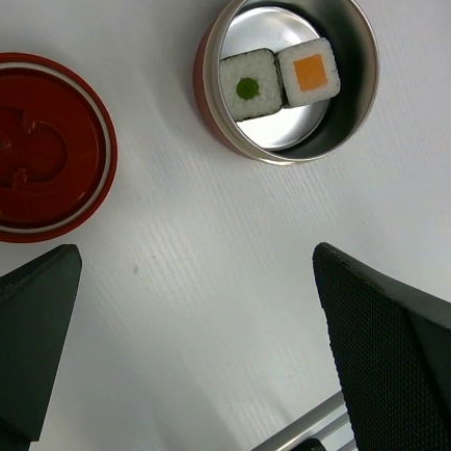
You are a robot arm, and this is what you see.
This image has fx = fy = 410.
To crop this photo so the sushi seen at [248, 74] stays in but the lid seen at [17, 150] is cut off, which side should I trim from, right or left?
Left.
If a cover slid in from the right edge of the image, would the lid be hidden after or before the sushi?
After.
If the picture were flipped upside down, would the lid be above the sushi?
Yes.
